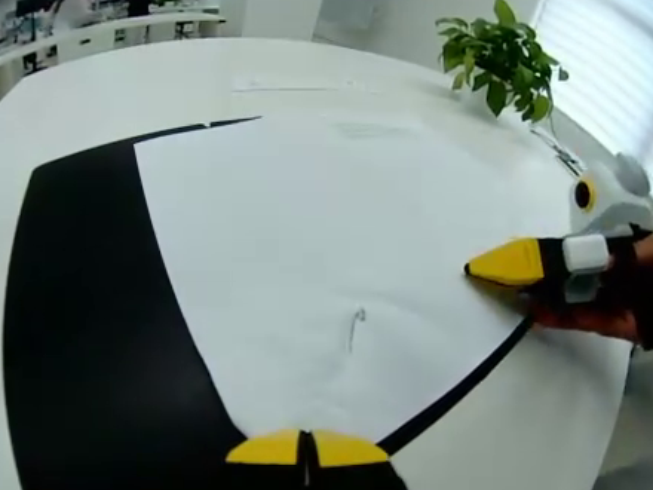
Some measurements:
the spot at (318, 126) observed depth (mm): 318
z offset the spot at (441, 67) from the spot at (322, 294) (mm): 2087
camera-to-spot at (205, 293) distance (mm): 151
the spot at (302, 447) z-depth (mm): 86
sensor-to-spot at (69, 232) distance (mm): 157
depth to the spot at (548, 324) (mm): 181
